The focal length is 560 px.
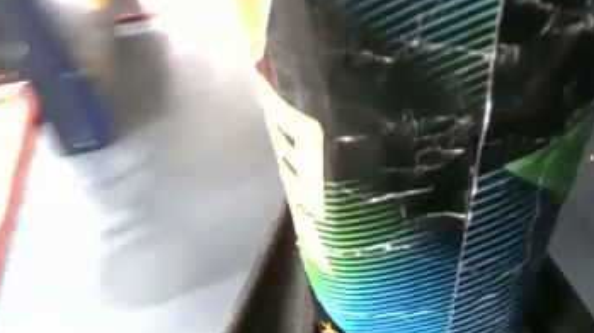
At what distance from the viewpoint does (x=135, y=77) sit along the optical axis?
445 millimetres

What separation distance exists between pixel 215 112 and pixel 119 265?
13.6 cm

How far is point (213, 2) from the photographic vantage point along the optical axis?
0.528 meters

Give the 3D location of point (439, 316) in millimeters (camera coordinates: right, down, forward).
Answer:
(18, 19, 67)

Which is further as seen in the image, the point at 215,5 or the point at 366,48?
the point at 215,5

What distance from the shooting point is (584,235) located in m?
0.246

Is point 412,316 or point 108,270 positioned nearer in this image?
point 412,316

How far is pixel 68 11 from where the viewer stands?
33.1cm

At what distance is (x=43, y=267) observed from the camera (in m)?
0.305

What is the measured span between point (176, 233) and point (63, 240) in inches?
2.44

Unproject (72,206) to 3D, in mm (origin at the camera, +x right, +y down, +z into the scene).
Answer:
(-129, 24, 340)

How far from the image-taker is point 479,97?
4.8 centimetres

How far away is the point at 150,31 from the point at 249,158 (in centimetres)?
20.3

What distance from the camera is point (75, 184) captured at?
1.163ft

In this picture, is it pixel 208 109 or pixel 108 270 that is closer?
pixel 108 270

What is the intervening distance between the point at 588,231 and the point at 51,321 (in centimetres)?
25.8

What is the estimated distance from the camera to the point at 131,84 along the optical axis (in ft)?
1.435

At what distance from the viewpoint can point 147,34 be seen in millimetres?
494

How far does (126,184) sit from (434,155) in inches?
12.53

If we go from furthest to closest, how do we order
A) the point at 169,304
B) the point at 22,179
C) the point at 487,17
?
1. the point at 22,179
2. the point at 169,304
3. the point at 487,17

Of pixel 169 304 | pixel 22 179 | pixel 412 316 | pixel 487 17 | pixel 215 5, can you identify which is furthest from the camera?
pixel 215 5

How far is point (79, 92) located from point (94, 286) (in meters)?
0.114

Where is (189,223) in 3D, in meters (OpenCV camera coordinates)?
(-0.058, 0.032, 0.317)
